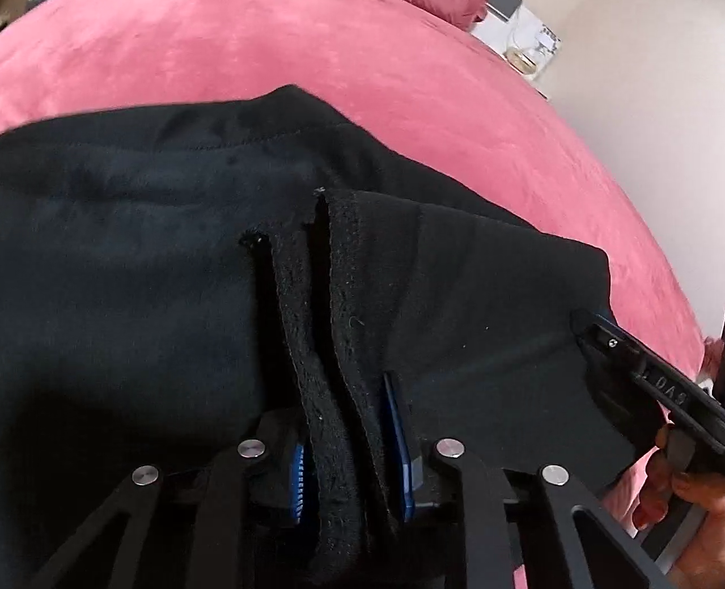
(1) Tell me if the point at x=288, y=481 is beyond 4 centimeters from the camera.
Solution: Yes.
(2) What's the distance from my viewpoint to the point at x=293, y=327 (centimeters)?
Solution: 10.4
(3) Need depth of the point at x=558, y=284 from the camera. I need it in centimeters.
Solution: 20.2
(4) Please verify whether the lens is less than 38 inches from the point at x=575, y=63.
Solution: No.
